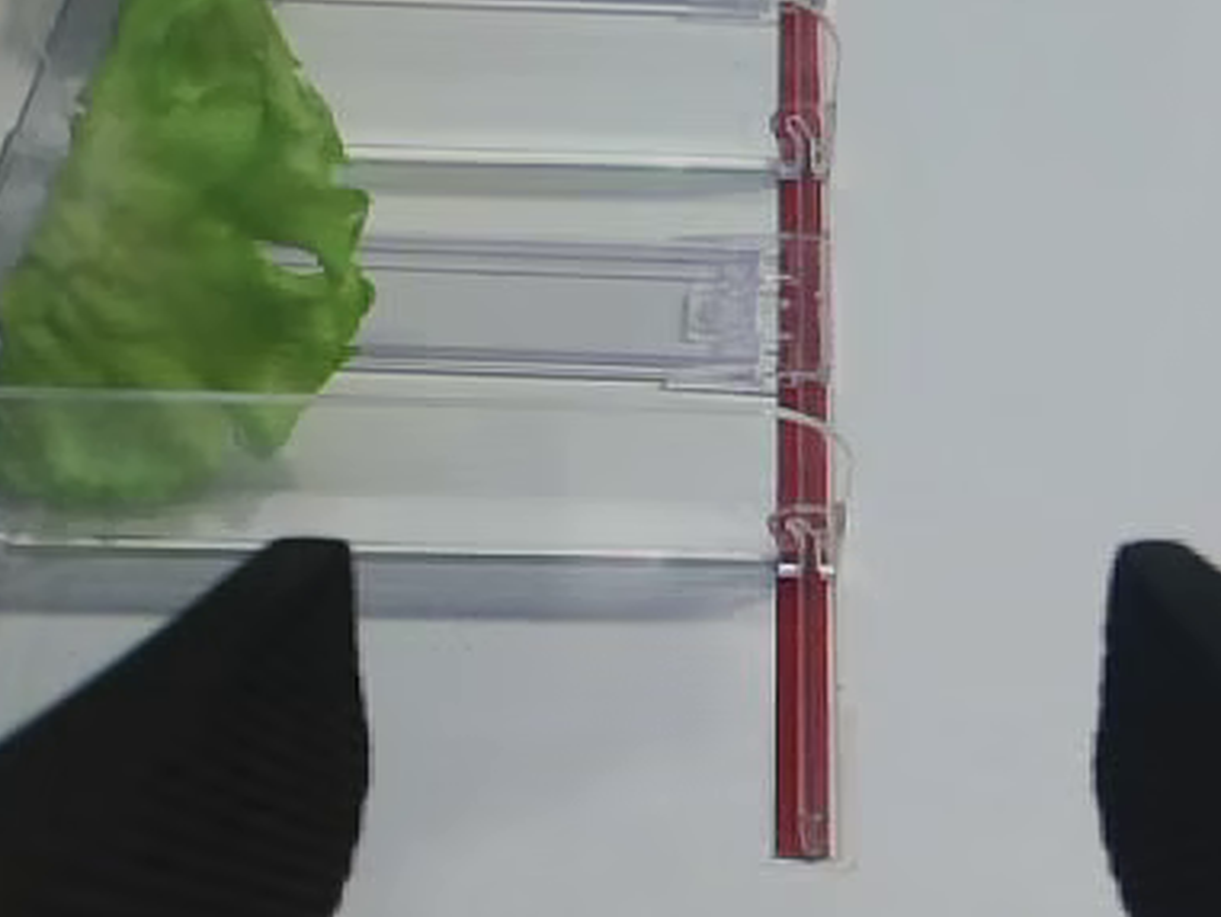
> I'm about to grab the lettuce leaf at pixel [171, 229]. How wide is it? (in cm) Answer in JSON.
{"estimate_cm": 6.4}
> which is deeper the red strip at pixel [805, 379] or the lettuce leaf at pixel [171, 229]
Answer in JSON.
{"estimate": "red strip"}
